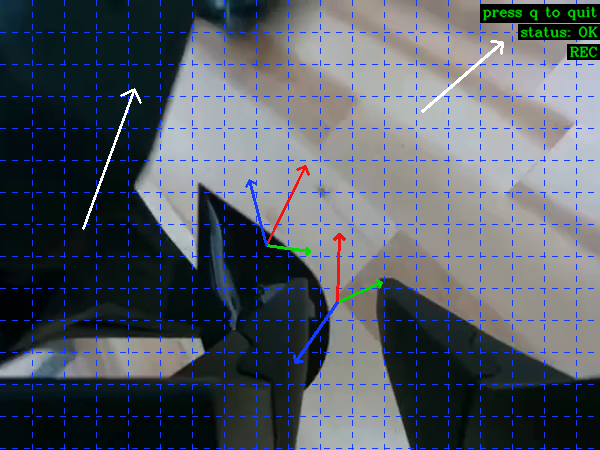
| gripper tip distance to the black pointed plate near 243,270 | 7 cm |
